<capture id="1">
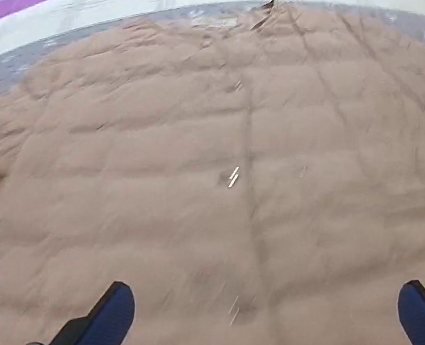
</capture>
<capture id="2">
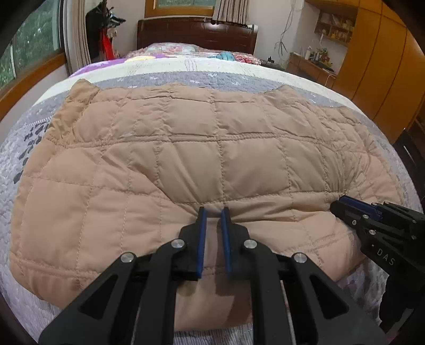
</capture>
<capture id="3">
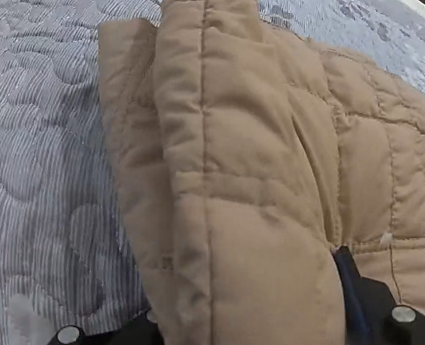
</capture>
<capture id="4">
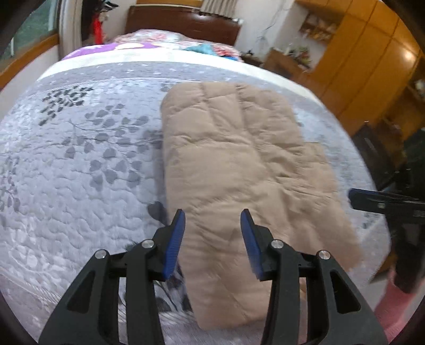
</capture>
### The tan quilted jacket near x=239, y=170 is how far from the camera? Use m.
About 0.158 m from the camera.

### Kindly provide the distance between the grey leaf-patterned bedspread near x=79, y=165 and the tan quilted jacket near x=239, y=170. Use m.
I get 0.231 m.

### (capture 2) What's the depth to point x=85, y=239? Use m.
I'd estimate 0.080 m.

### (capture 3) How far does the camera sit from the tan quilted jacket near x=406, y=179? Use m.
Its depth is about 0.130 m.

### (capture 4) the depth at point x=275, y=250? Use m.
Its depth is about 0.070 m.

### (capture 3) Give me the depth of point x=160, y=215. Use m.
Estimated at 0.081 m.

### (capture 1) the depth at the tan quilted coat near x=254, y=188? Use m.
The tan quilted coat near x=254, y=188 sits about 0.257 m away.

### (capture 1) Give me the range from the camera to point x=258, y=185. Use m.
0.259 m or so.

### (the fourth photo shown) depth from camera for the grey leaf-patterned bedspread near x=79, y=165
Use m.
About 0.185 m.

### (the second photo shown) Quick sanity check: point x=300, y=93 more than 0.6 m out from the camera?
No

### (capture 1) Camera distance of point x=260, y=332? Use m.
I'd estimate 0.191 m.

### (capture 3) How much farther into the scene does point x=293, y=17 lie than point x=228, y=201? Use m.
Roughly 0.165 m.

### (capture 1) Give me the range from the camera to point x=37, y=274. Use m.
0.219 m from the camera.

